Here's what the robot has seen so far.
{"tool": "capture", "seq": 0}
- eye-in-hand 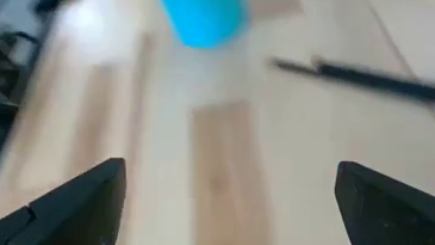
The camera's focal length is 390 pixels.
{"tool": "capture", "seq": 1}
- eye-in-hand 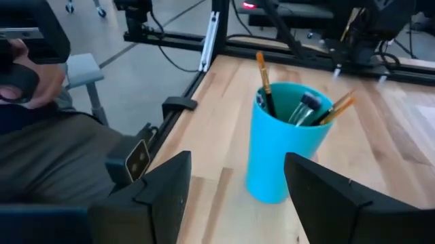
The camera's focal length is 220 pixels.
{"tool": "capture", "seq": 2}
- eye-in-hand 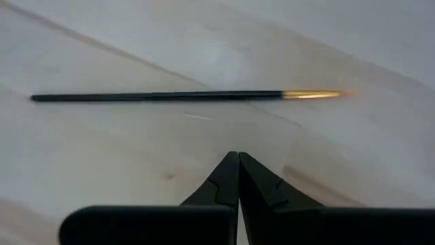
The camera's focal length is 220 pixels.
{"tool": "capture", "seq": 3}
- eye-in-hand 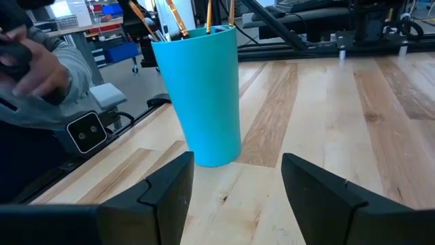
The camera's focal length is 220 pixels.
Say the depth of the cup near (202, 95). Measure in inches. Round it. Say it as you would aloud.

Eight inches

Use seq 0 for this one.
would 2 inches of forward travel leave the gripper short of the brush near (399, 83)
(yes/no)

Yes

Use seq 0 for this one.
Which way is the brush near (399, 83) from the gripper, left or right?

Right

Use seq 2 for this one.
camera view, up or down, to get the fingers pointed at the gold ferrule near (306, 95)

Up

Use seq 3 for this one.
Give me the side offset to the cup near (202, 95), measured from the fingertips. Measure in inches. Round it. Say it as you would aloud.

Left by one inch

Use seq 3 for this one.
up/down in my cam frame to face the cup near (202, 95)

Up

